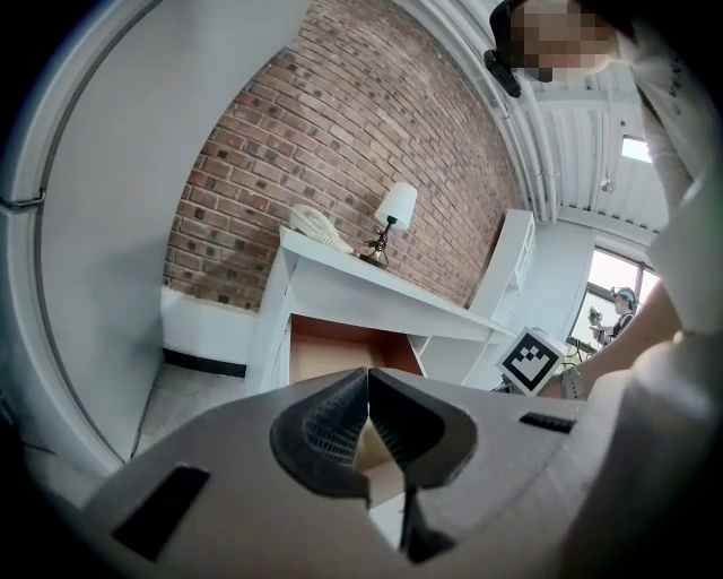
Query: Range to the lamp located at (x=392, y=215)? Tell me briefly.
Result: Estimated at 64.6 cm.
Query: Which of these is closer to the viewer: the surface at (x=430, y=281) or the surface at (x=286, y=307)? Tell me briefly.
Result: The surface at (x=286, y=307) sits closer.
Query: Where along the depth axis is the surface at (x=327, y=266), counting from the camera? Tell me briefly.
Result: Roughly 19.2 cm.
